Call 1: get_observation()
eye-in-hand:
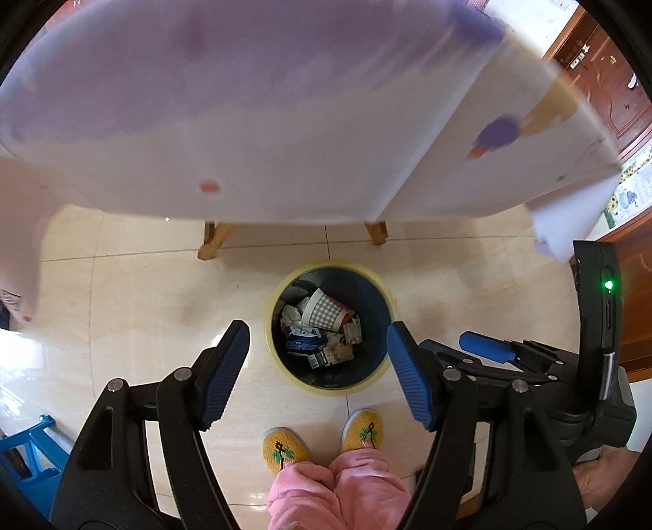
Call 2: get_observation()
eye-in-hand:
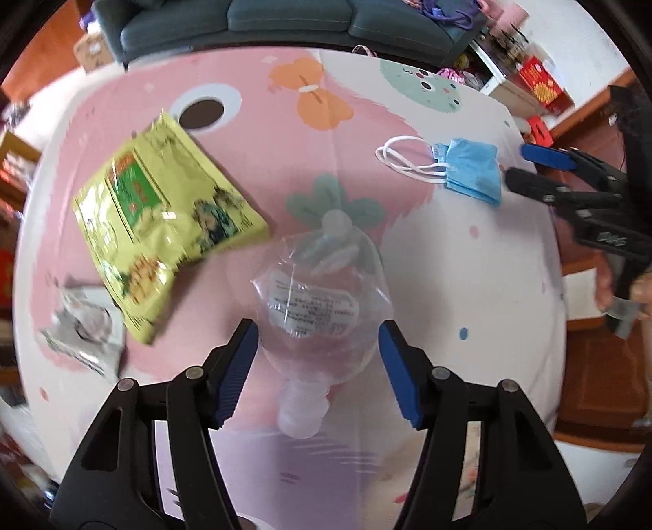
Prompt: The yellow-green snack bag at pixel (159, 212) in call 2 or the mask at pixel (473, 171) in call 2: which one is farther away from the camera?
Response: The mask.

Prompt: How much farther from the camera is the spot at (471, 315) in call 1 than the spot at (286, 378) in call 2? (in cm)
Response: 59.3 centimetres.

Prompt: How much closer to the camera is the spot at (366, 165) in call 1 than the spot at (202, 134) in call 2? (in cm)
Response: 3.4 centimetres.

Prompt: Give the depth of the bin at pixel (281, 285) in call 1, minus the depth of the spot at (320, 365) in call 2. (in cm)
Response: 30.3 centimetres.

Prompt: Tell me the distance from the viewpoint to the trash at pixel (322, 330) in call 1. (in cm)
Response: 56.4 centimetres.

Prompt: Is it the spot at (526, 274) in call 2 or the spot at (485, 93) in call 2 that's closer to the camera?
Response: The spot at (526, 274) in call 2.

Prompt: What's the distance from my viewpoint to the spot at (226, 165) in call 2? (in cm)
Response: 16.6 centimetres.

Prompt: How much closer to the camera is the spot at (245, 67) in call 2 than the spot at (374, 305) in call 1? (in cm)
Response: 30.8 centimetres.

